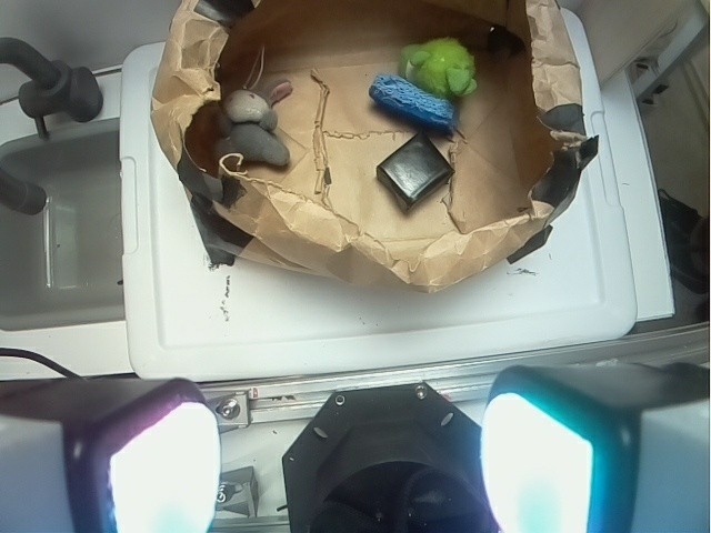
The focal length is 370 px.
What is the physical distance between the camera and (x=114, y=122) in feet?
1.05

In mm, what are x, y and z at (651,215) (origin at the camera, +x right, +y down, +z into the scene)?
(262, -47, 286)

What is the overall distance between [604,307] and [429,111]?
206 millimetres

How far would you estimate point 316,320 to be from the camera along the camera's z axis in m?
0.29

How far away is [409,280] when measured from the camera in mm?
170

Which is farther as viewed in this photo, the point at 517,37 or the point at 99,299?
the point at 99,299

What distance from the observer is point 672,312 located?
0.28 m

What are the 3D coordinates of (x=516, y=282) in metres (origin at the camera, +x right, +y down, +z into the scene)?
(0.140, 0.008, 0.284)

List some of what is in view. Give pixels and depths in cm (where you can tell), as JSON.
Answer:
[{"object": "brown paper bowl", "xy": [333, 229], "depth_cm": 17.5}, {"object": "black hexagonal plate", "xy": [383, 465]}]

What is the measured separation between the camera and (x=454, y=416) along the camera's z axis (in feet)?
0.85

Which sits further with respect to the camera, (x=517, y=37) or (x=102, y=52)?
(x=102, y=52)

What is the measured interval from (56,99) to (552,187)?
0.38 m

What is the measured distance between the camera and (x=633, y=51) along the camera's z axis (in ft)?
0.81

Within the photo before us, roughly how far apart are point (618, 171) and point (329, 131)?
24.4cm

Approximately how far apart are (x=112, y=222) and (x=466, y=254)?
0.984 feet

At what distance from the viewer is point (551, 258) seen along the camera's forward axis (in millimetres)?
285

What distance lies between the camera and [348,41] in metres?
0.30
